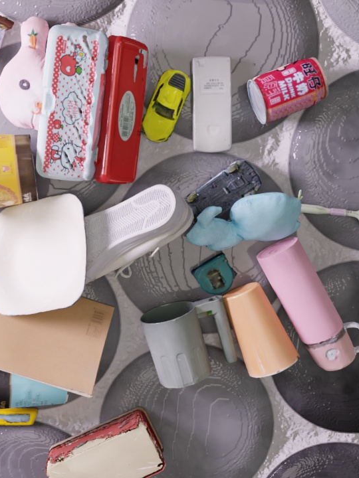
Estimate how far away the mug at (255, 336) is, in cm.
89.0
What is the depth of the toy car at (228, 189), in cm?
88.3
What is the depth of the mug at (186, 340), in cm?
88.5
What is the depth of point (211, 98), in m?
0.864
